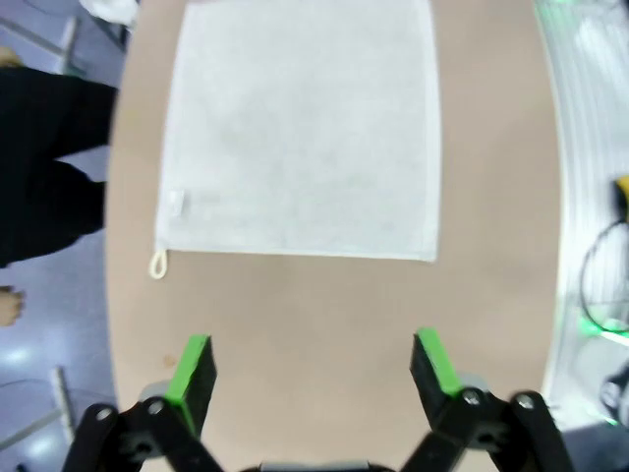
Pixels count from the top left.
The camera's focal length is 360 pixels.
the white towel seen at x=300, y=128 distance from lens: 15.9 inches.
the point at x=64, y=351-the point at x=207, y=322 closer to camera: The point at x=207, y=322.
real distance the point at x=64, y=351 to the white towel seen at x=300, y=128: 72.4 inches.
